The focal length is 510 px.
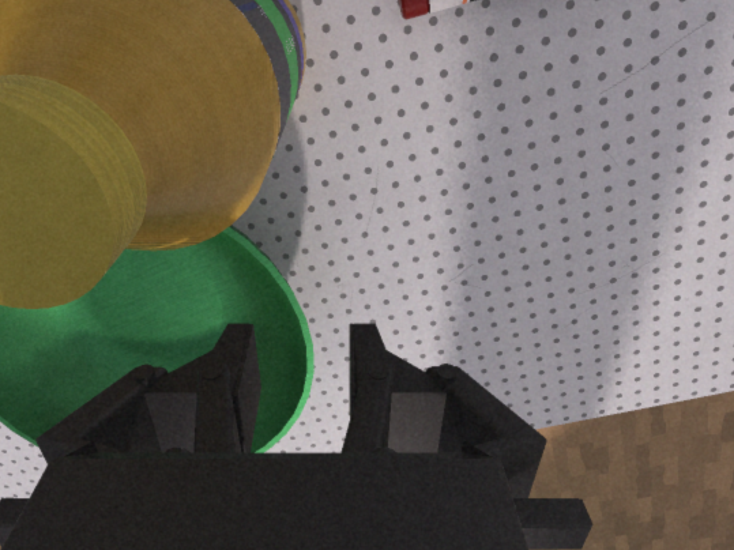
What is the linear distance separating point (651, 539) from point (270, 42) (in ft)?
5.724

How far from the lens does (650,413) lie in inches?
47.76

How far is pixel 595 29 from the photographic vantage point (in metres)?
0.196

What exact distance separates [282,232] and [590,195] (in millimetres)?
137

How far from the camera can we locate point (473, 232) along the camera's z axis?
0.238 meters

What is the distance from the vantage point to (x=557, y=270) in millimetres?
250

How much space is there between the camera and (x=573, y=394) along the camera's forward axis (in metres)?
0.291

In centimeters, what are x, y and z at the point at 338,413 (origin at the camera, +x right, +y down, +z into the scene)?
(-1.7, 7.9, 29.3)

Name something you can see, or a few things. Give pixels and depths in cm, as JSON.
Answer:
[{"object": "bottle", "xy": [57, 162], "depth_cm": 6.0}, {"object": "bowl", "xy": [128, 332], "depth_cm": 25.5}]

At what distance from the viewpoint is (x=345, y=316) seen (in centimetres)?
25.9

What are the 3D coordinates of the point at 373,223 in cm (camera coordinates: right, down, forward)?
(0.3, -2.3, 23.3)

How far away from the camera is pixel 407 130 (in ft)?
0.697

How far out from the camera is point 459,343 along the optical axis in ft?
0.887

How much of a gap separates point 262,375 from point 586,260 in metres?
0.165

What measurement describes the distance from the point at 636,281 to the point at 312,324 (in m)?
0.158
